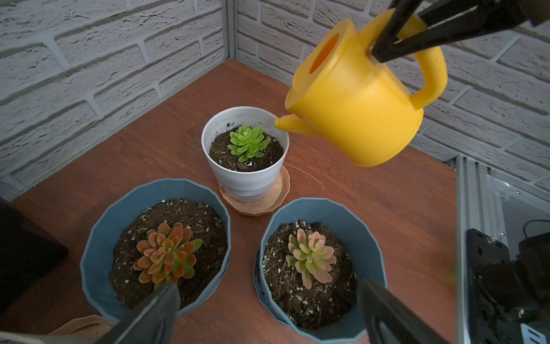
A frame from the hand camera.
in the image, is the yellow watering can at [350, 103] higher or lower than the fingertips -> The yellow watering can at [350, 103] is higher in the image.
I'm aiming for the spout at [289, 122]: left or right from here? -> Hmm, right.
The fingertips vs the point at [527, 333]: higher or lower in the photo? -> In the photo, the fingertips appear higher than the point at [527, 333].
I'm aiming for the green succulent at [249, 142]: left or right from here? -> Hmm, left.
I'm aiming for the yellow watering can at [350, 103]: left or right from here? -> Hmm, right.
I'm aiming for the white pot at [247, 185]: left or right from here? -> Hmm, left.
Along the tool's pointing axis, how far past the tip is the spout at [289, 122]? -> Around 18.3 cm forward.
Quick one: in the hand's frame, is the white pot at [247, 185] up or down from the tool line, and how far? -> You'd move 5.4 cm down.
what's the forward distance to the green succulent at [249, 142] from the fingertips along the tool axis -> Approximately 23.8 cm.
